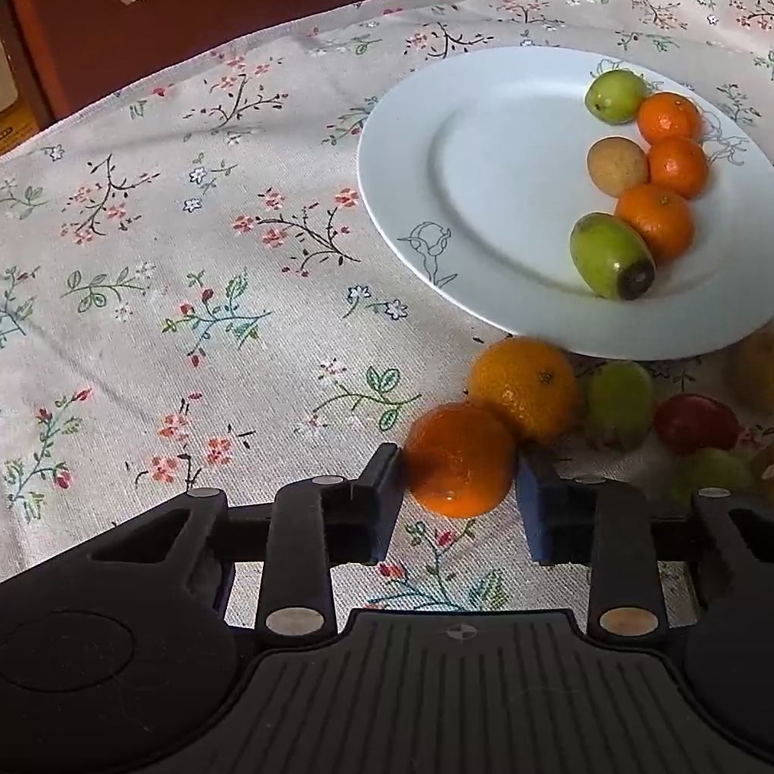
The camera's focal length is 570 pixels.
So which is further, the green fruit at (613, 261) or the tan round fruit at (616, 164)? The tan round fruit.
